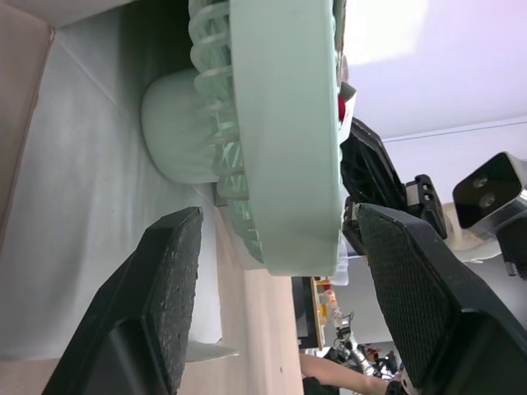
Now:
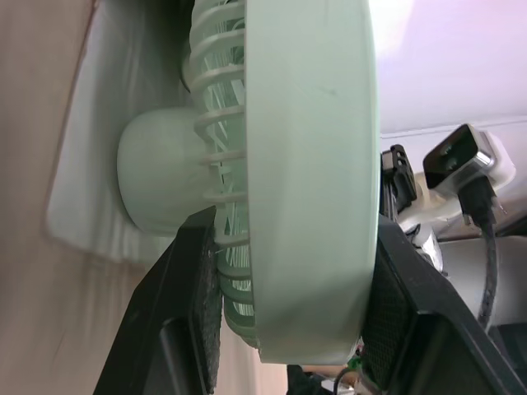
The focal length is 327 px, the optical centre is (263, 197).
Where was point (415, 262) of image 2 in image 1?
on the gripper
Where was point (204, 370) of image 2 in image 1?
on the gripper
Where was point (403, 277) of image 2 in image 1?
on the gripper
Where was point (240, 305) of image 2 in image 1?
on the gripper
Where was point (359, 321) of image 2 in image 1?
on the gripper
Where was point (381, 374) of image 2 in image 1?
on the gripper
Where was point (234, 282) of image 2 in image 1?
on the gripper
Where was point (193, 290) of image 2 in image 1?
on the gripper
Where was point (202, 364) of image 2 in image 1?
on the gripper
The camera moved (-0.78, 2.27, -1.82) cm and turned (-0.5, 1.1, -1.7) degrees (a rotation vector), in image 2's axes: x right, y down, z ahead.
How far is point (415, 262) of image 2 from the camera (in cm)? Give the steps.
Match in image 1: it moves with the camera, so can't triangulate
Depth ≈ 6.2 cm
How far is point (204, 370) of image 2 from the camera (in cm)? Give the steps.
Match in image 1: it moves with the camera, so can't triangulate
Depth ≈ 6.1 cm
